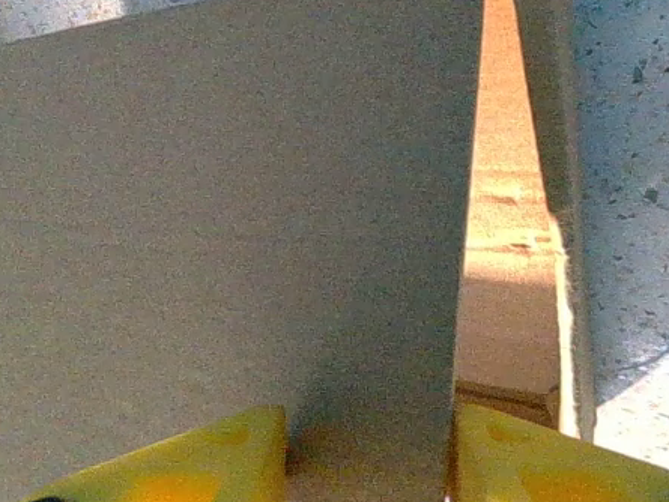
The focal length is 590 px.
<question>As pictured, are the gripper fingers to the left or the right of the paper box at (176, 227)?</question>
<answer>Right</answer>
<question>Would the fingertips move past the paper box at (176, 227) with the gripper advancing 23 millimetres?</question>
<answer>No</answer>
